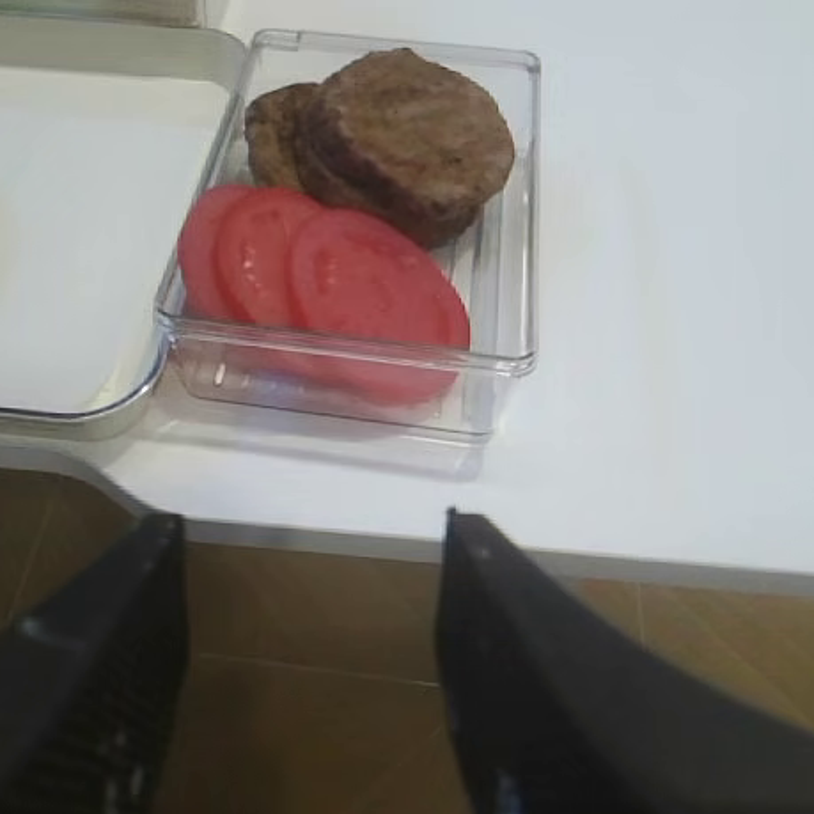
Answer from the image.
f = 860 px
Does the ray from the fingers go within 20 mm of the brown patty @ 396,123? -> No
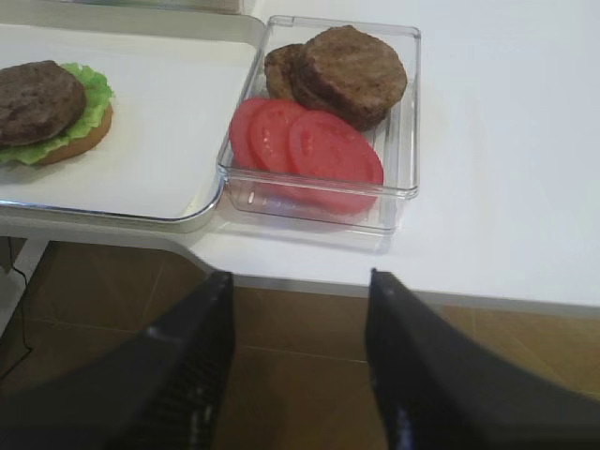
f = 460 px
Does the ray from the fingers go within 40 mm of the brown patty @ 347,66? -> No
